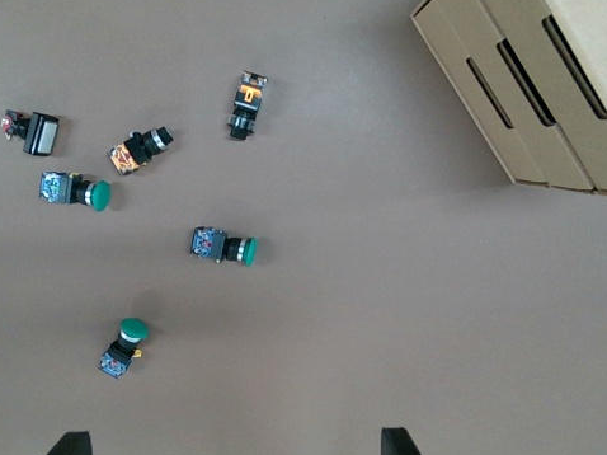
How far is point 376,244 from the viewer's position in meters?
0.64

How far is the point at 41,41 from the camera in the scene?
590mm

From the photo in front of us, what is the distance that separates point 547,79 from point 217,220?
1.281ft

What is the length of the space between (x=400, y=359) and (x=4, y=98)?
24.20 inches

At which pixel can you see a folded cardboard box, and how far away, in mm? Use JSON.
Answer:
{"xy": [553, 66], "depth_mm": 407}

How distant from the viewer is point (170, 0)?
0.59 metres

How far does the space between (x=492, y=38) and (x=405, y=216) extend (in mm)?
238

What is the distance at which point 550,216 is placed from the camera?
2.122 feet

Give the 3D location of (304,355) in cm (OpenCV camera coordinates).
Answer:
(0.0, 17.5, 66.3)

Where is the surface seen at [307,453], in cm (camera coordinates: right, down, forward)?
(0.6, 32.4, 68.6)

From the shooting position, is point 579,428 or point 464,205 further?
point 579,428

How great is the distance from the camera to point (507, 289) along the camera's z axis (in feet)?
2.16

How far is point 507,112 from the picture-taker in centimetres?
53.0

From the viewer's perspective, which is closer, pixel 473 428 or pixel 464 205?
pixel 464 205

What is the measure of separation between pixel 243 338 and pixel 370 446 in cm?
24.1

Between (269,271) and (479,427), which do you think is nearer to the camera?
(269,271)

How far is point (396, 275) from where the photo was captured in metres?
0.65

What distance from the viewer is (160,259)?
0.64 meters
